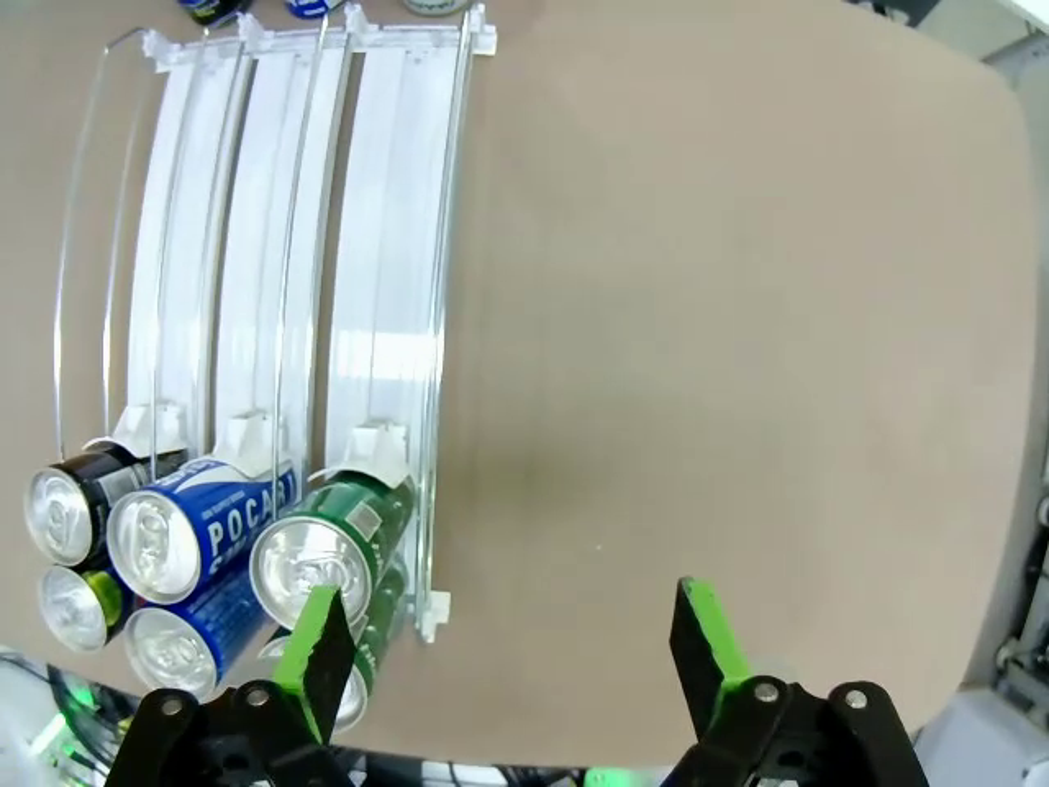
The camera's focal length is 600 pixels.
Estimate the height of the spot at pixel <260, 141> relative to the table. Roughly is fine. approx. 0 centimetres
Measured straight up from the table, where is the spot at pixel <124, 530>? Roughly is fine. approx. 14 centimetres
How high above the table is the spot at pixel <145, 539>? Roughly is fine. approx. 14 centimetres
